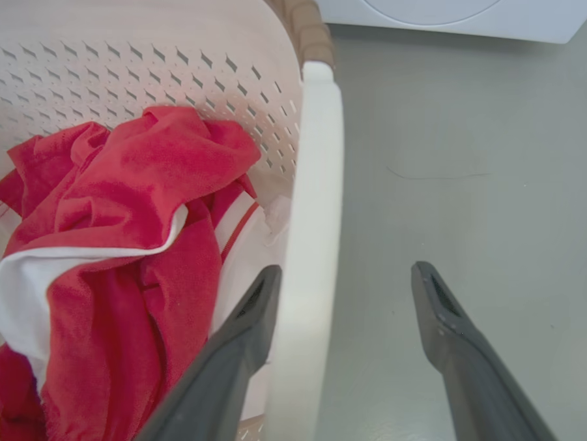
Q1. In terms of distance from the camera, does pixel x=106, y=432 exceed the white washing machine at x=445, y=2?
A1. No

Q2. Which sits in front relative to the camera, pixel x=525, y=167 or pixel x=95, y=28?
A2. It's pixel x=95, y=28.

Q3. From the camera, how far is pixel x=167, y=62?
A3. About 6.2 inches.

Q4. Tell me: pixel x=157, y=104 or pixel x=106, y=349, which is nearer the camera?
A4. Pixel x=106, y=349 is closer.

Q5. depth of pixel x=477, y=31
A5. Roughly 7.8 inches from the viewpoint.

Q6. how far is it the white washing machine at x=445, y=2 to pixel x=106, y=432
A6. Roughly 11.3 inches in a straight line.

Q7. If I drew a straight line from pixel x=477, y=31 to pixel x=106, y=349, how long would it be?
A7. 10.9 inches or so.

